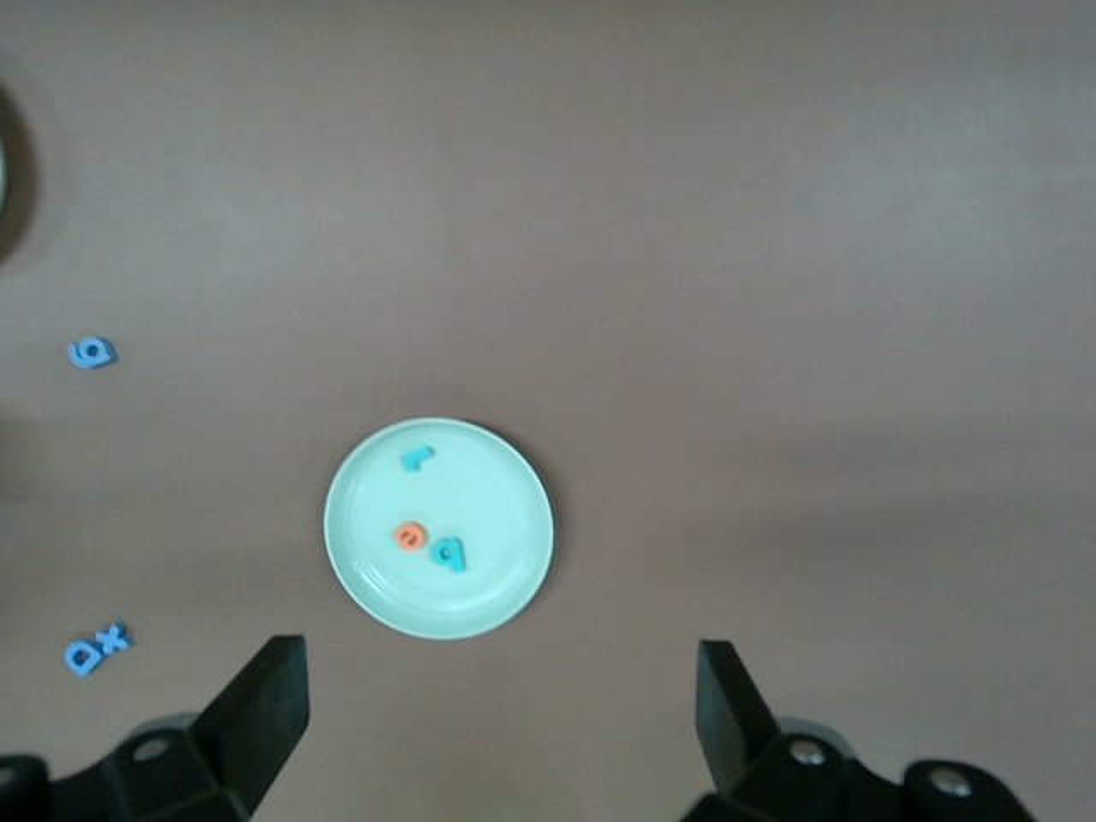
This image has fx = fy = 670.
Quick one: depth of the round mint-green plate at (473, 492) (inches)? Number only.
23.0
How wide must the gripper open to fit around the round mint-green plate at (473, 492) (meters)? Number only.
0.197
